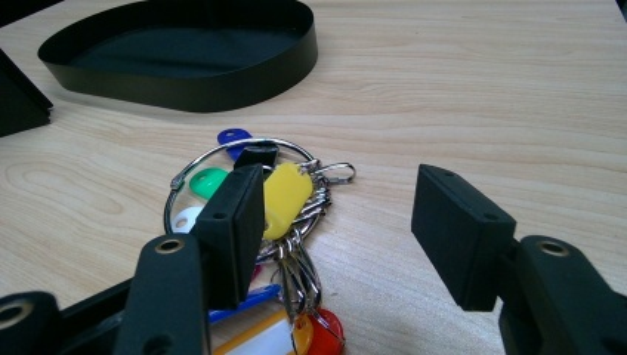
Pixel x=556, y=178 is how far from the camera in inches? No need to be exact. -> 6 inches
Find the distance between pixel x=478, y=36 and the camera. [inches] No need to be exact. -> 11 inches
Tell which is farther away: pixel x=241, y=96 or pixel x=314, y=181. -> Pixel x=241, y=96
